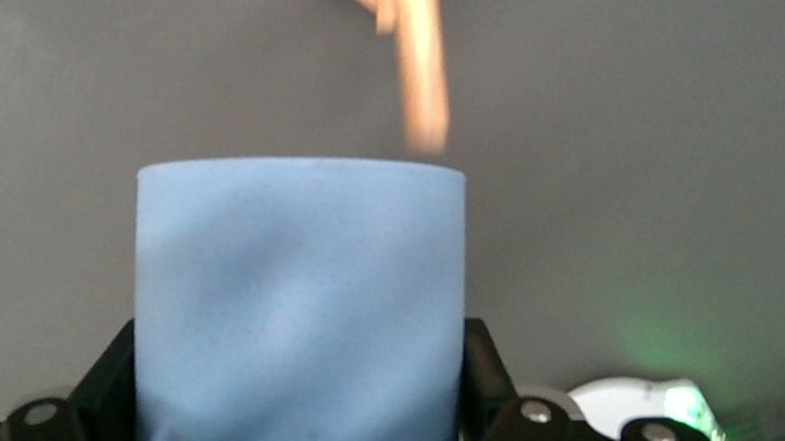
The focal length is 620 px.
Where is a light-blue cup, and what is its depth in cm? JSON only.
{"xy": [300, 282], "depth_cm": 10.0}
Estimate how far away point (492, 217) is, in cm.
52.0
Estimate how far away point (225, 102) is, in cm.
49.4
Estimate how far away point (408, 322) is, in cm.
10.7
